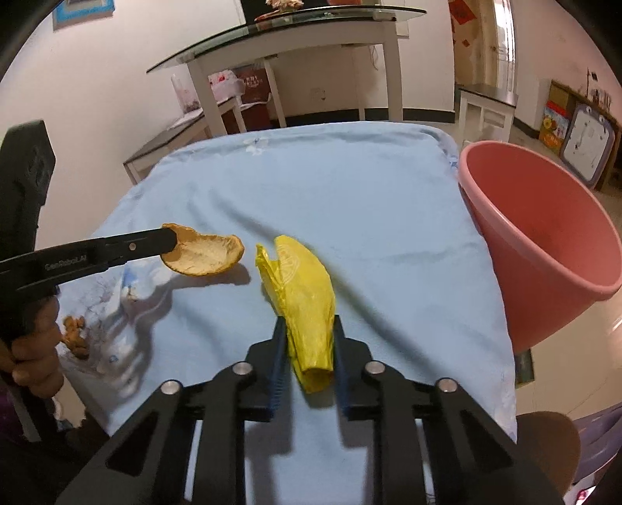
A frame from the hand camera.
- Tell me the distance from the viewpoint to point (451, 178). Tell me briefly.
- 7.8 inches from the camera.
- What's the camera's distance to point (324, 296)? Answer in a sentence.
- I'd say 4.5 inches.
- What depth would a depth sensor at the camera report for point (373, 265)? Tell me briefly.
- Somewhere near 6.2 inches.
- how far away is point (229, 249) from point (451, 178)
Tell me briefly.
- Roughly 8.5 inches in a straight line.
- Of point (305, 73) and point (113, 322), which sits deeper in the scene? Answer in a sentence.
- The more distant is point (305, 73).
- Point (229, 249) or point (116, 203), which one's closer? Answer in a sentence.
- I'd say point (229, 249).
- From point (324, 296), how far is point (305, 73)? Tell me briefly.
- Approximately 75.3 inches.
